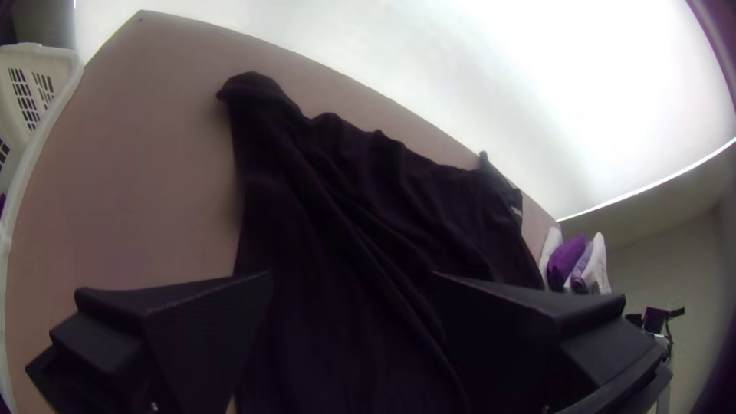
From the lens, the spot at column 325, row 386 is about 22 centimetres away.
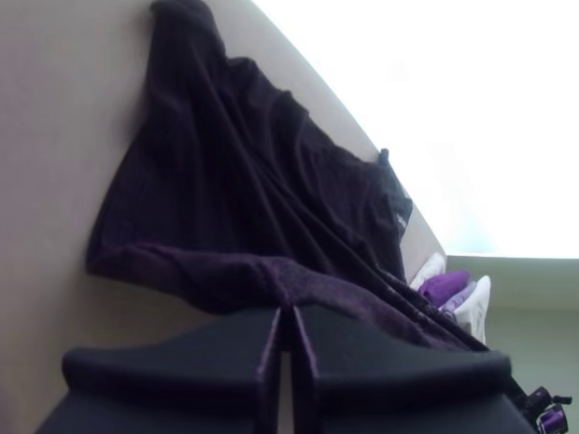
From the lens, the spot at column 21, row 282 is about 18 centimetres away.
